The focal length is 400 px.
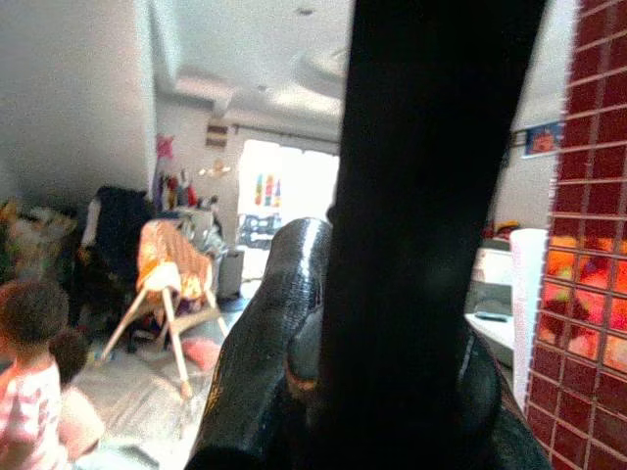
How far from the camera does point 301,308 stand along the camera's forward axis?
7.3 centimetres

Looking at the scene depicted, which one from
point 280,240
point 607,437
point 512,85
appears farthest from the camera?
point 607,437

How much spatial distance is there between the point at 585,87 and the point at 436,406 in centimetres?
60.6

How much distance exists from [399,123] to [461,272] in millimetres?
23

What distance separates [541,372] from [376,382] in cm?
63.2

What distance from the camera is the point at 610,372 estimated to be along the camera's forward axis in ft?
1.581

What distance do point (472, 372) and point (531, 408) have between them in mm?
652

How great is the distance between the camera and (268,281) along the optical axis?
8.3 cm

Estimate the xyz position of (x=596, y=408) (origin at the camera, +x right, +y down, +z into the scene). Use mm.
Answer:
(349, 218, 498)

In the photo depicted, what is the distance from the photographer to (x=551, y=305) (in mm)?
567

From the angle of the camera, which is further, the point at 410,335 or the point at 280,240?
the point at 280,240

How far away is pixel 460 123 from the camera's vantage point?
51 millimetres

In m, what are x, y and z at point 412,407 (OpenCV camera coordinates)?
(0.015, 0.026, 0.061)

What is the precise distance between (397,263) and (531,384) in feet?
2.165

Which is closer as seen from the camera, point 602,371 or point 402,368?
point 402,368

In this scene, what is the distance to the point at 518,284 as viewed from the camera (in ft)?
2.637

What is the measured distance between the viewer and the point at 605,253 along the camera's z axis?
49.0 cm

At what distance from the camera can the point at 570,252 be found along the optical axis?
537 millimetres

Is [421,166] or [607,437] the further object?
[607,437]

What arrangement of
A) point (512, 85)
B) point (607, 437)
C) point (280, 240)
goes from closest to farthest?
point (512, 85) < point (280, 240) < point (607, 437)

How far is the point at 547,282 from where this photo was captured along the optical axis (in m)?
0.575

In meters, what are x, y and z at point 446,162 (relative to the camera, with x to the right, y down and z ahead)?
(0.017, -0.010, 0.052)

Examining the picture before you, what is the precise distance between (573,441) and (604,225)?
287mm
